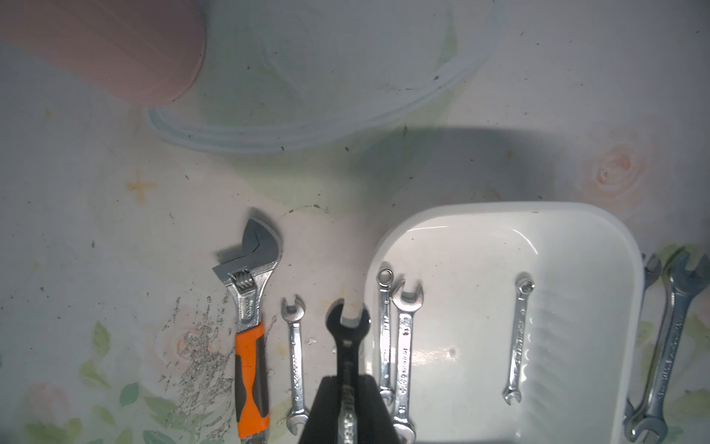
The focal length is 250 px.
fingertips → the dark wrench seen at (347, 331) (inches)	0.7
